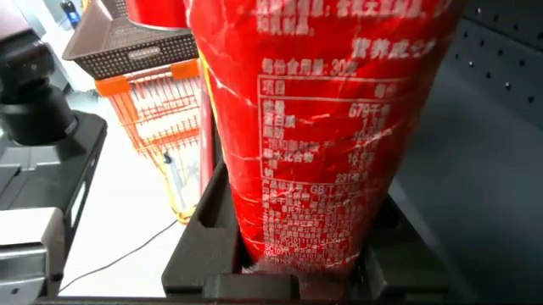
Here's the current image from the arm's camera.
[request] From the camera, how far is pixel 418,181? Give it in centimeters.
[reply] It's about 23.0cm away.
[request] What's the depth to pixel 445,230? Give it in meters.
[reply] 0.197m from the camera.
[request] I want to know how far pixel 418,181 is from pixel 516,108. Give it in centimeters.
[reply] Just about 13.8cm.
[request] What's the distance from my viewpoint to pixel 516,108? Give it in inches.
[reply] The camera is 10.5in from pixel 516,108.
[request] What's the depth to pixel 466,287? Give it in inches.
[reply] Somewhere near 6.7in.
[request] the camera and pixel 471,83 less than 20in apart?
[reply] yep
